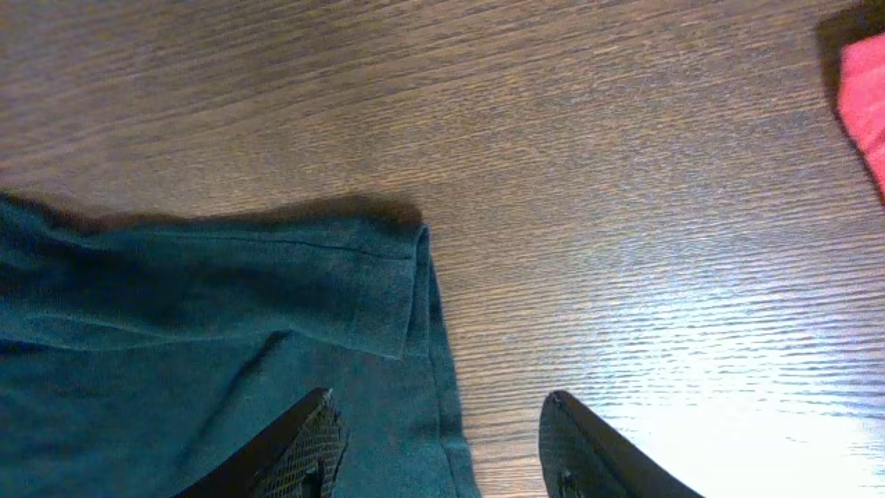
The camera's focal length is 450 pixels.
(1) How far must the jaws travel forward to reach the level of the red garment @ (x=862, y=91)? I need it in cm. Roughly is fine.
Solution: 9 cm
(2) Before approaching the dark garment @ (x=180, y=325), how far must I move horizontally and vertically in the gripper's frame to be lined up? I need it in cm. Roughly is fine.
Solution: left by 12 cm, down by 4 cm
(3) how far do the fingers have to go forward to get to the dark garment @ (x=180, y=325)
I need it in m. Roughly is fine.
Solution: 0.09 m
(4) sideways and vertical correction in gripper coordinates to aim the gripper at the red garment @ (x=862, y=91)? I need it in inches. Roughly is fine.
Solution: right by 6 in, up by 2 in
